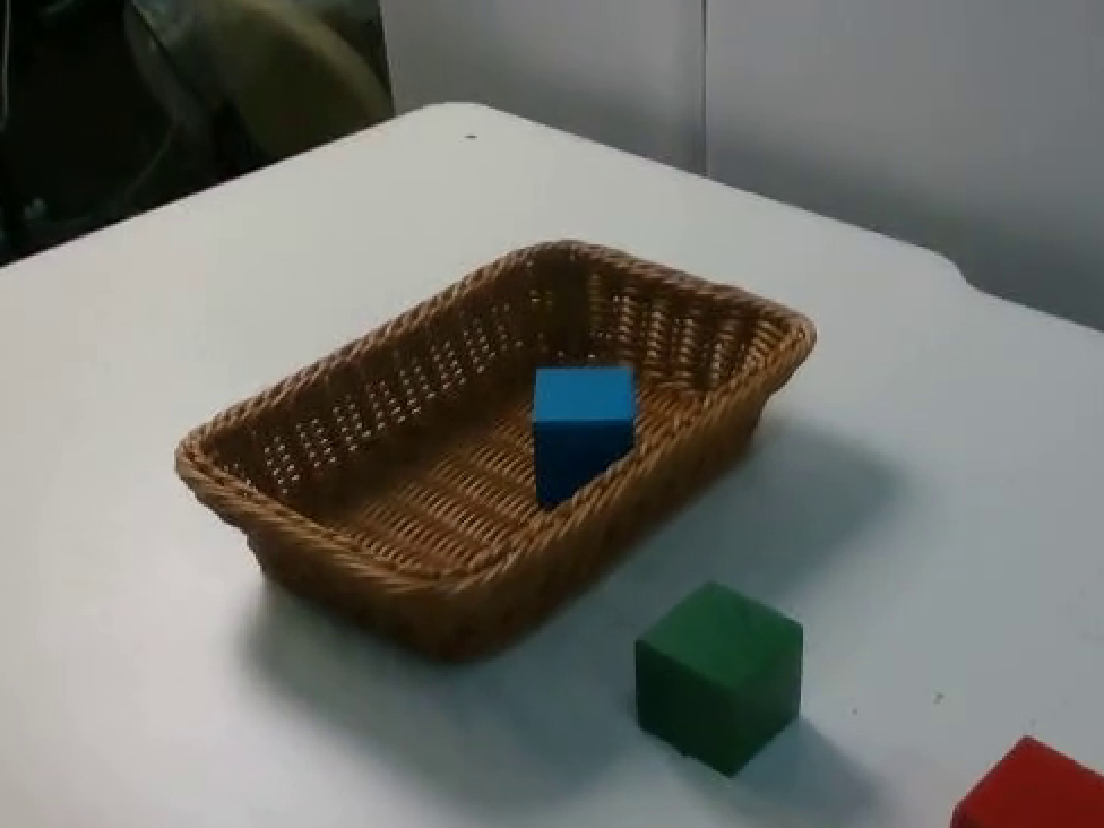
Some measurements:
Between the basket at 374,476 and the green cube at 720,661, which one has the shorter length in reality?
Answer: green cube
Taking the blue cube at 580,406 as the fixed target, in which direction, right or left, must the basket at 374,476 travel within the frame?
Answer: right
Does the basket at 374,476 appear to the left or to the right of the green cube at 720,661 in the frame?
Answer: left
